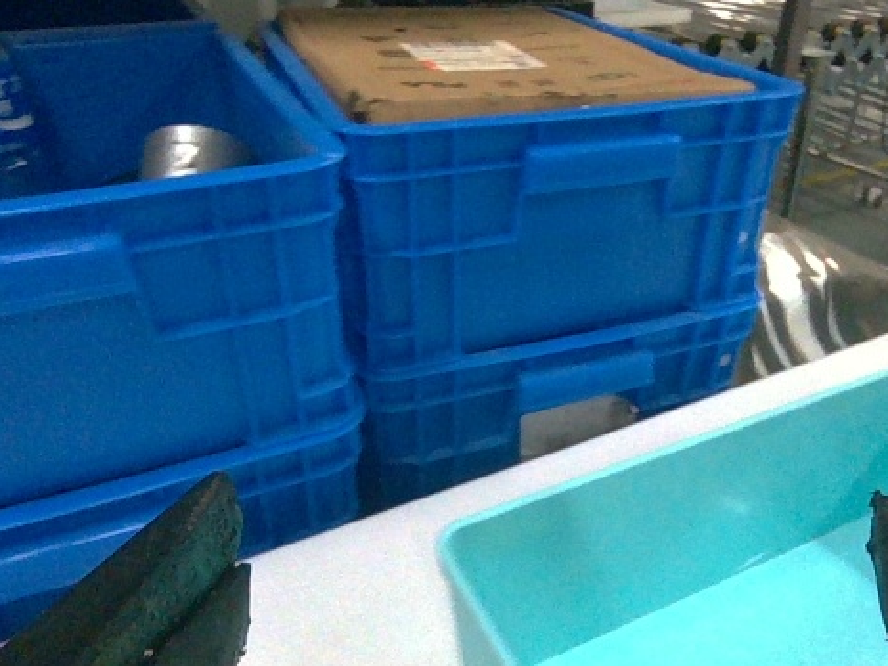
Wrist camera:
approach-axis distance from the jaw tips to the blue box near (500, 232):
14 inches
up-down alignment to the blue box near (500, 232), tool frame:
down 5 inches
